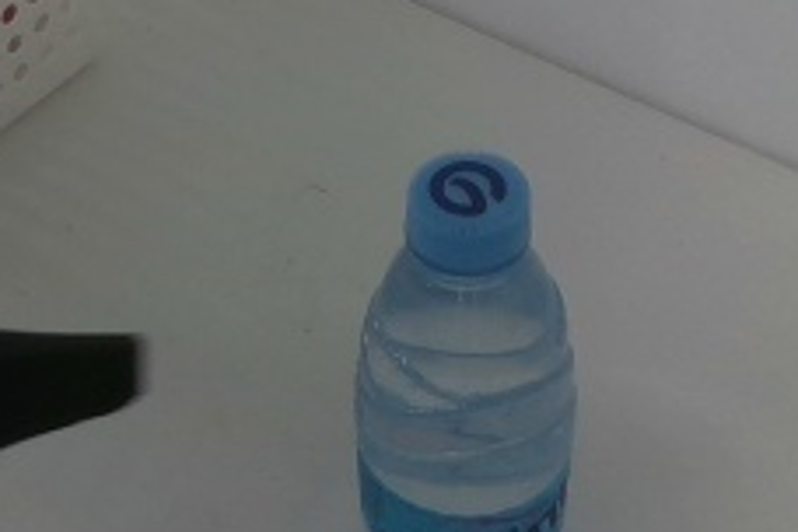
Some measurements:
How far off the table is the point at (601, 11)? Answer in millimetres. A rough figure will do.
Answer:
31 mm.
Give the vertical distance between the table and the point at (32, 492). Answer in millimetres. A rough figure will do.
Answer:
0 mm.
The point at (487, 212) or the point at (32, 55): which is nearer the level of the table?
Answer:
The point at (32, 55).
